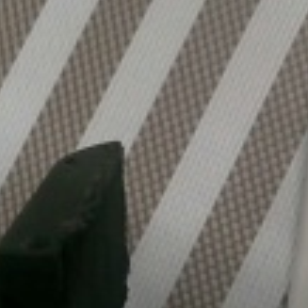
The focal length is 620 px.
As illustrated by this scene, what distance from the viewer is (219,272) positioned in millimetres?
137

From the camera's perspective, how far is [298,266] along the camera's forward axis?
13.4 cm

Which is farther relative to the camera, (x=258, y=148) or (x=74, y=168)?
(x=258, y=148)

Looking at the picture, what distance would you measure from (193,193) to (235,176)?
10 mm

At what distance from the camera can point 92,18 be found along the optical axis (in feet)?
0.481

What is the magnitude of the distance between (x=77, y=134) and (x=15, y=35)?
0.028 m

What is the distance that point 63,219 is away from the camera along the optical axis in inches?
3.00

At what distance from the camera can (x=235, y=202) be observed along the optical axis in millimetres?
138

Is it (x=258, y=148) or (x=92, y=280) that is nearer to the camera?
(x=92, y=280)

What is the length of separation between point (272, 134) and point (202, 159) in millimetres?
17

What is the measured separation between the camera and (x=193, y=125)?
0.141 metres

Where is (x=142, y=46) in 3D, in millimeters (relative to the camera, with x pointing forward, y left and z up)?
(144, 2, 25)

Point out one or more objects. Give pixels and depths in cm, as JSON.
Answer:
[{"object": "striped placemat", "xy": [190, 29], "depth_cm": 14.3}]

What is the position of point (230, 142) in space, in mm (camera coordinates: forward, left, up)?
(140, -18, 3)

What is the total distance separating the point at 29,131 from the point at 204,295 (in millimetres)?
55

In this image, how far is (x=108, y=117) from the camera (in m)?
0.144

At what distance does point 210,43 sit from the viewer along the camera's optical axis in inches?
5.60
